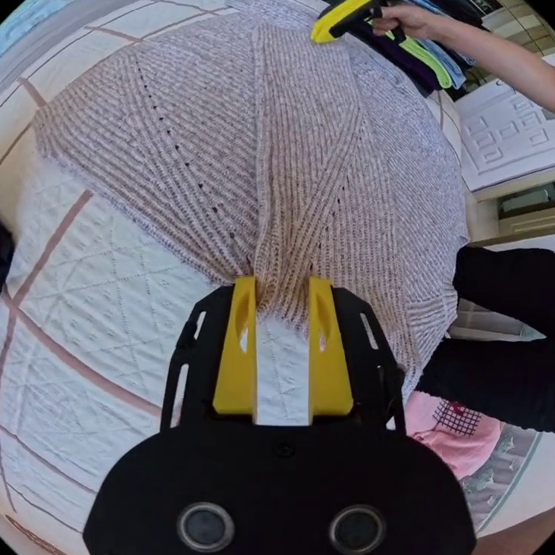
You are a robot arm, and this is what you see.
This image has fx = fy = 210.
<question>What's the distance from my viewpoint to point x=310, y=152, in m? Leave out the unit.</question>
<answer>0.225</answer>
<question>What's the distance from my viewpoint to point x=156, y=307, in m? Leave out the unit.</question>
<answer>0.180</answer>
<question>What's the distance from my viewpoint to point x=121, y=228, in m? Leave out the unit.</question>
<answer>0.171</answer>
